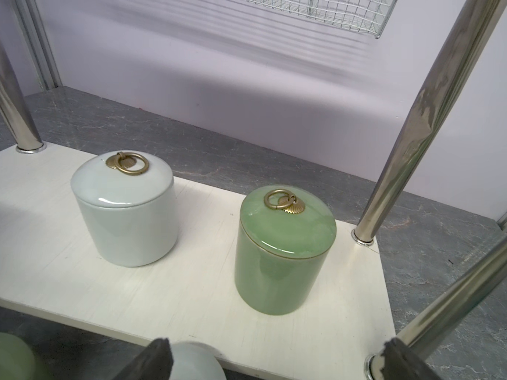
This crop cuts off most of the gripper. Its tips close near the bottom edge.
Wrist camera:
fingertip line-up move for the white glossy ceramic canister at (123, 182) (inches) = left by 5, up by 1
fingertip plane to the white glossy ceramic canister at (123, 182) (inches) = 5
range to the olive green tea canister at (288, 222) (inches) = 7
